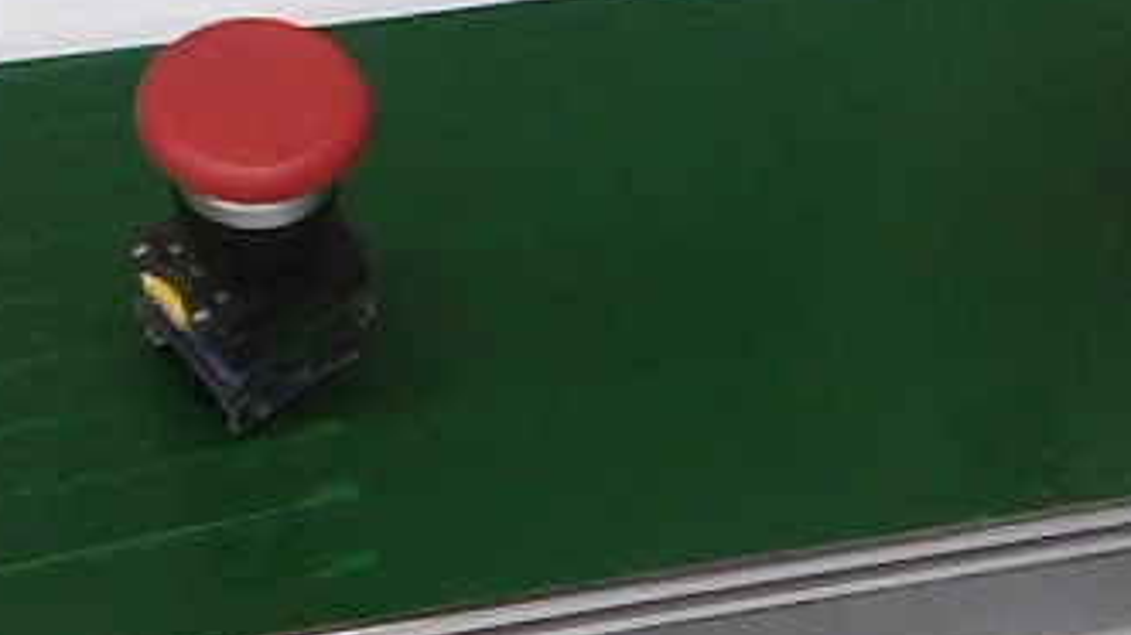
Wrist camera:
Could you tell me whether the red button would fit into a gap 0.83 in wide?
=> no
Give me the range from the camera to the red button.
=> 10.8 in
